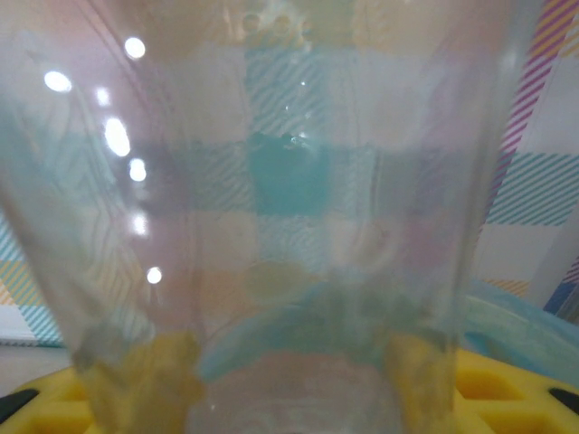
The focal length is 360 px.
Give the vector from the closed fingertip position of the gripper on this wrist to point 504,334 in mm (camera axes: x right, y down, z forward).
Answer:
(150, 45, 150)

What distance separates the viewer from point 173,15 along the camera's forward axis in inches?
11.42

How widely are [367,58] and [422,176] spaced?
136 millimetres

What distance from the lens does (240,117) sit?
13.49 inches

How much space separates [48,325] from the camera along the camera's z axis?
532 millimetres

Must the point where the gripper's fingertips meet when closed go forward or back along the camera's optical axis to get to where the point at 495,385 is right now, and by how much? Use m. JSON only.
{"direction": "back", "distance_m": 0.028}

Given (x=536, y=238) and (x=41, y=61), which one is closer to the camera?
(x=41, y=61)

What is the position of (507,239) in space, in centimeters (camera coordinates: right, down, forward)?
(26.0, 2.4, 41.1)

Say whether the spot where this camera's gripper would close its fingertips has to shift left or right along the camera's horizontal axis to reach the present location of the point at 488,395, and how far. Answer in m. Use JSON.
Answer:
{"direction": "right", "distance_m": 0.035}

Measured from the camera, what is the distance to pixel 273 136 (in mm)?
352

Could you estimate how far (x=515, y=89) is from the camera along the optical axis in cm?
31.6

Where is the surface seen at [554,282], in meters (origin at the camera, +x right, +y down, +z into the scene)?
(0.343, 0.082, 0.448)

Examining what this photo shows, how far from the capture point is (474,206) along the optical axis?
387 millimetres

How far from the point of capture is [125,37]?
11.92 inches

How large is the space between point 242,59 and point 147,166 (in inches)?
6.07

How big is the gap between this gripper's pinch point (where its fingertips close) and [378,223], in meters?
0.336

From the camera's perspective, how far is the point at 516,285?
453mm

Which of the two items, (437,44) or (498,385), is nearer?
(498,385)

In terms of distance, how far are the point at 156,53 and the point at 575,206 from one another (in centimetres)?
45.6

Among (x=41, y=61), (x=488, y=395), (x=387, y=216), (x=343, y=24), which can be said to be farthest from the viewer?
(x=387, y=216)

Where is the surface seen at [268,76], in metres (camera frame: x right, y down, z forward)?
(-0.015, -0.127, 0.316)

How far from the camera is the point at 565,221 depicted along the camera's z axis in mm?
395

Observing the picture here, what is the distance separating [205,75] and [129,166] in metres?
0.133

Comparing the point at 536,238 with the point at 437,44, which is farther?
the point at 536,238

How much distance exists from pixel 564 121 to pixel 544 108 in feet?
0.090

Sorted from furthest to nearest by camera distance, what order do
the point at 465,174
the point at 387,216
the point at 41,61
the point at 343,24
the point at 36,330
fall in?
the point at 36,330
the point at 387,216
the point at 465,174
the point at 41,61
the point at 343,24

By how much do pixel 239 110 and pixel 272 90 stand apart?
0.038m
